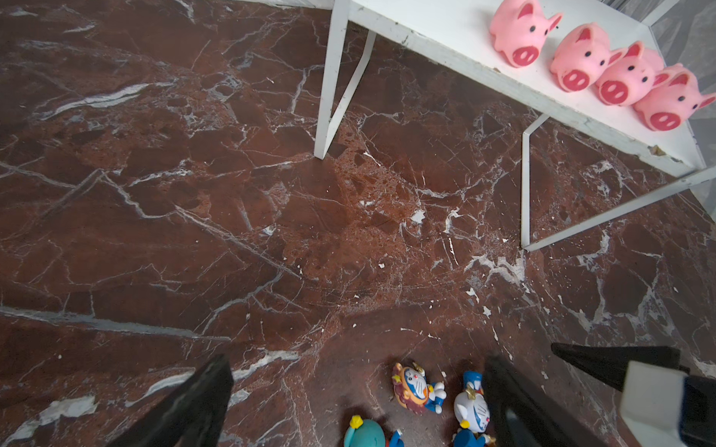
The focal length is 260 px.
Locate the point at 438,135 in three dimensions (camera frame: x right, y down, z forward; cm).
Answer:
(11.7, -12.0, 37.6)

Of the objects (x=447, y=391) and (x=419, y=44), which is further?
(x=447, y=391)

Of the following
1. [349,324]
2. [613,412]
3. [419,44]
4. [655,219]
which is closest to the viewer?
[419,44]

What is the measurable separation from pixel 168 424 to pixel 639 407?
0.200m

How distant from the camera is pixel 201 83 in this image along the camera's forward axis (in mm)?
317

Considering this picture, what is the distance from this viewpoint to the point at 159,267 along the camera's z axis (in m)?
0.230

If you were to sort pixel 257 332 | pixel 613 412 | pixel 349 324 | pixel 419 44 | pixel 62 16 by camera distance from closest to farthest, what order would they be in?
pixel 419 44 → pixel 257 332 → pixel 349 324 → pixel 613 412 → pixel 62 16

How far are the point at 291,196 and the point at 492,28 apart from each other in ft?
0.737

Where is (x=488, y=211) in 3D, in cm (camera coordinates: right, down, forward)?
(17.3, -1.5, 34.3)

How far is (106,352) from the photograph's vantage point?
200 millimetres

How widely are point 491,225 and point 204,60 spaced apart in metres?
0.423

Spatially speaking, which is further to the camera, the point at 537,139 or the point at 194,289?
the point at 537,139

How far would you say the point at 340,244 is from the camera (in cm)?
27.8

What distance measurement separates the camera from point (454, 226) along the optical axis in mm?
321

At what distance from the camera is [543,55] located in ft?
0.650

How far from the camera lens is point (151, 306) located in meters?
0.218

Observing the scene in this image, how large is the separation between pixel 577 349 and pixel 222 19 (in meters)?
0.556

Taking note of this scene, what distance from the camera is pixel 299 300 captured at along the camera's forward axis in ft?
0.810

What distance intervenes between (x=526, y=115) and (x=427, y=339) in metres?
0.403

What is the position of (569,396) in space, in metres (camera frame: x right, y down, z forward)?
(0.222, 0.170, 0.272)

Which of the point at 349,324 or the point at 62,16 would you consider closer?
the point at 349,324

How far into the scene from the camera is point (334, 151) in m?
0.324

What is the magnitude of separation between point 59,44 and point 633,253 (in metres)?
0.785
